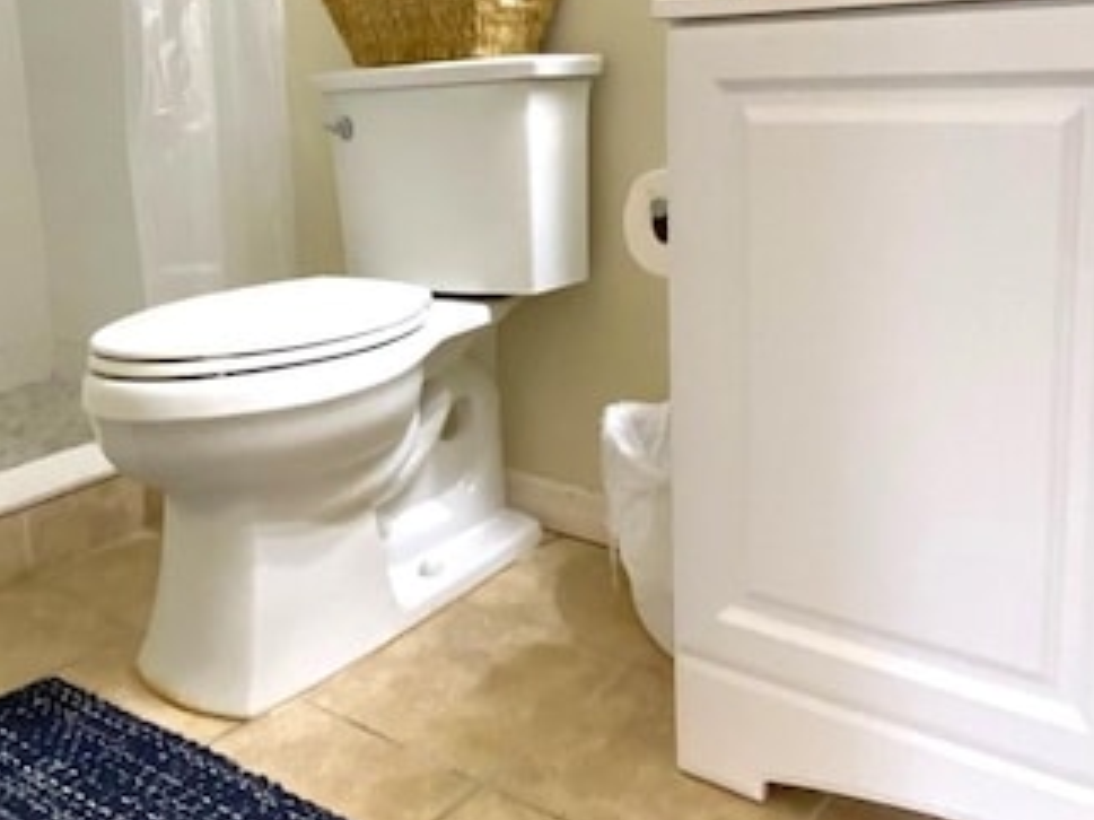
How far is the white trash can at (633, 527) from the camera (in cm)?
142.8
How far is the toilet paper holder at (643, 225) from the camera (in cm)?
137.2
